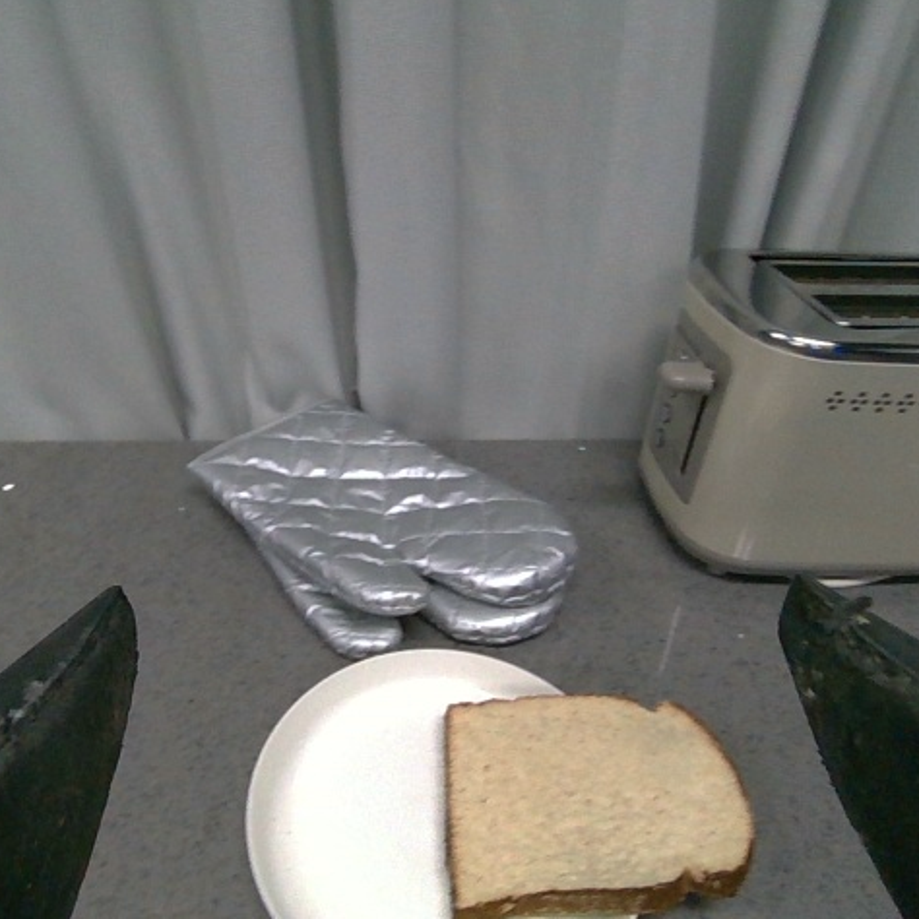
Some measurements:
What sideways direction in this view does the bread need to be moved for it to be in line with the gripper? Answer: left
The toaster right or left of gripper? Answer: right
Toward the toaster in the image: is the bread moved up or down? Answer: up
